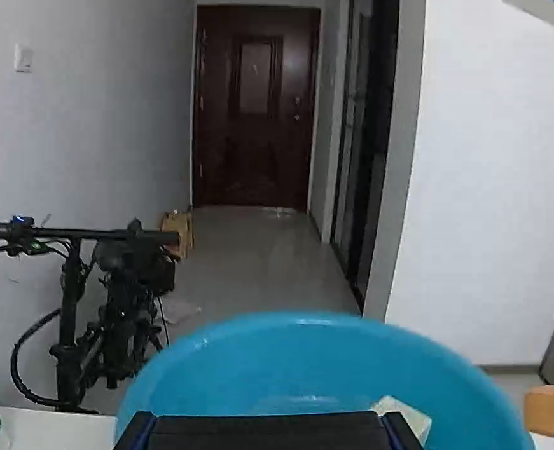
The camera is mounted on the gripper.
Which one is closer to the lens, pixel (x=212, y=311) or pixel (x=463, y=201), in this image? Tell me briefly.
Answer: Pixel (x=463, y=201), by the look of it.
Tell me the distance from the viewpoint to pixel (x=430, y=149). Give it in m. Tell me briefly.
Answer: Somewhere near 1.32 m.
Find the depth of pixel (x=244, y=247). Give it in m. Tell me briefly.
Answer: 3.13 m from the camera.
